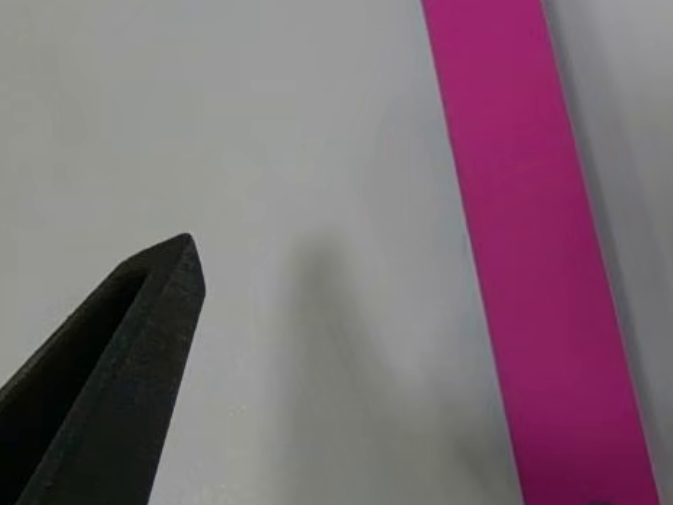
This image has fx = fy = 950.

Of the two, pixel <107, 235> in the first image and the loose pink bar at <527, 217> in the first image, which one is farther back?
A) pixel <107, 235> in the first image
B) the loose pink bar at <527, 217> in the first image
A
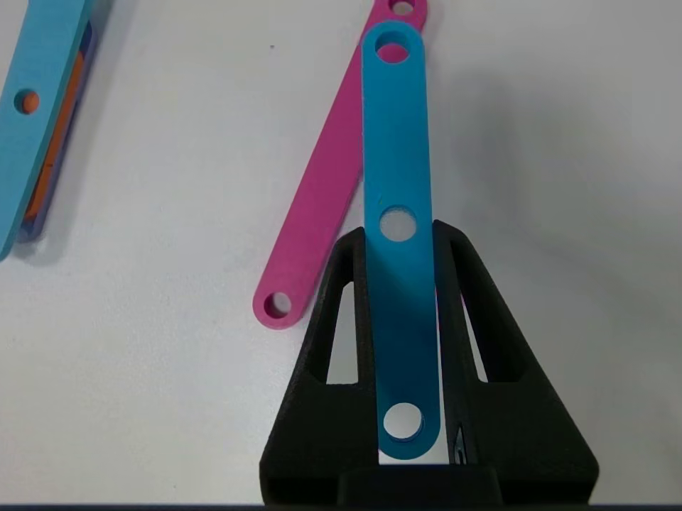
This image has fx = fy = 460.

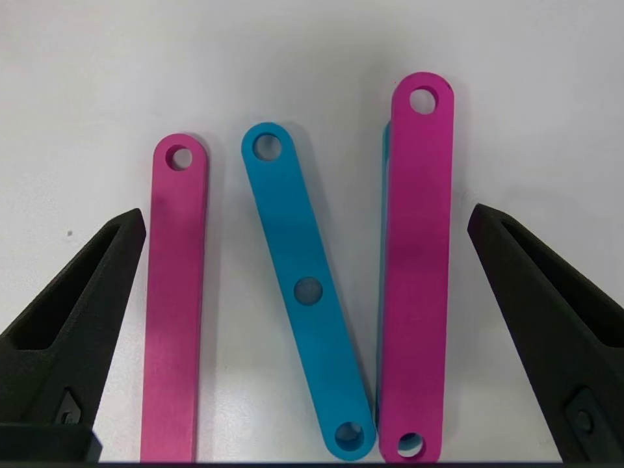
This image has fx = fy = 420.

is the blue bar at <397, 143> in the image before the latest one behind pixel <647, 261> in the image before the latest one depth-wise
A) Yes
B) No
B
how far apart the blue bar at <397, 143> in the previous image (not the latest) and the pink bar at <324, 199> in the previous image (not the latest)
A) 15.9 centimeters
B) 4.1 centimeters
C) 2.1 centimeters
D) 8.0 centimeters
B
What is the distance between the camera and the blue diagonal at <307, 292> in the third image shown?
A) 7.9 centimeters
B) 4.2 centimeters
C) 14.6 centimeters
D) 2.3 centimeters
C
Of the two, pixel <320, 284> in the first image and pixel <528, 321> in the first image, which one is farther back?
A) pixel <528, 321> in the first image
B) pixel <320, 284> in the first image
B
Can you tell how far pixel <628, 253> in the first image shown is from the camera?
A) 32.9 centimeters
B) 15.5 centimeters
B
